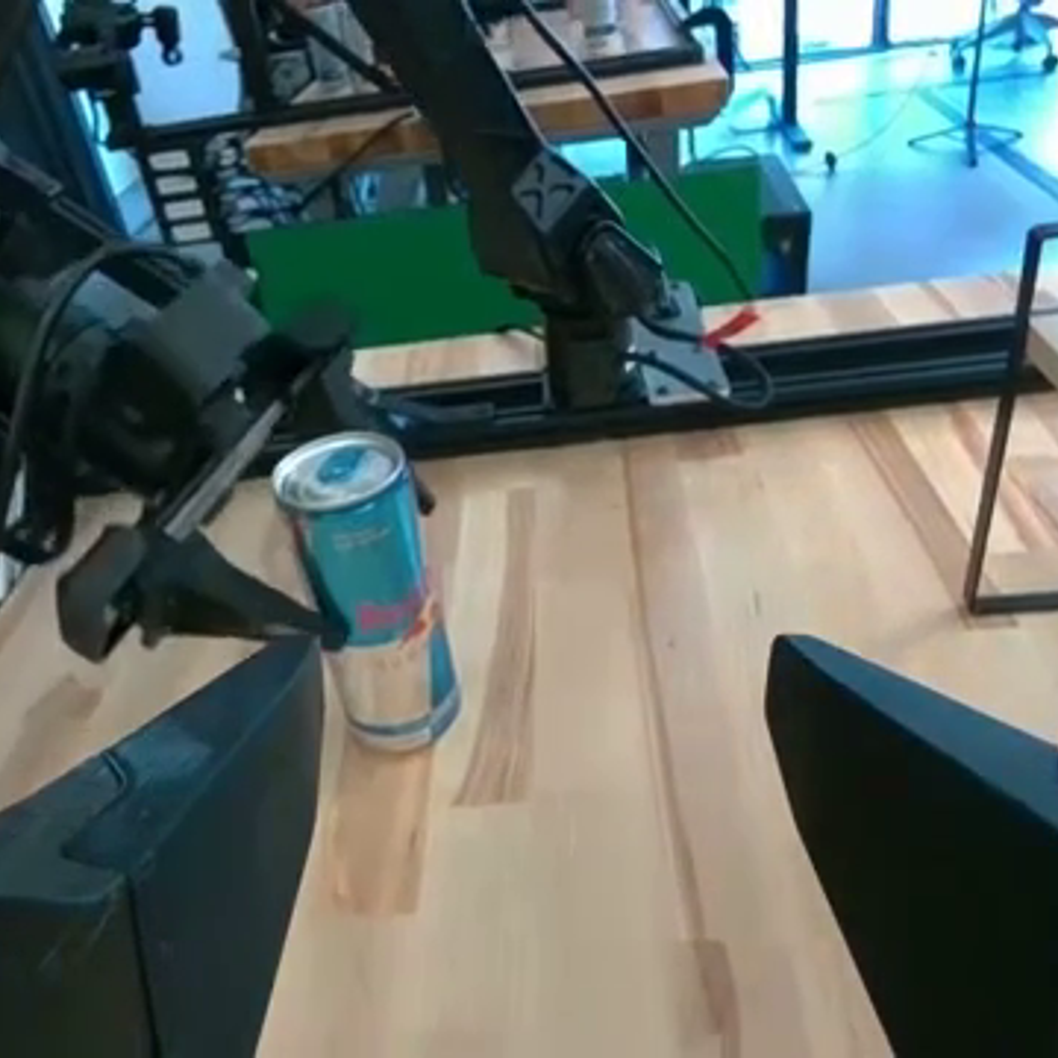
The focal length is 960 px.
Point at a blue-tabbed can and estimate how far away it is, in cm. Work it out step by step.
Location: (345, 483)
Edge pixels: (317, 607), (427, 576)
Apparent size = √((427 − 317)² + (607 − 576)²) = 114 px
True size ≈ 4.4 cm
Distance from the camera = focal length × true size ÷ apparent size = 960 × 4.4 ÷ 114 = 37.1 cm
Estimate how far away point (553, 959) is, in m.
0.335
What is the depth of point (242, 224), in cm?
186.6
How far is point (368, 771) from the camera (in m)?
0.419
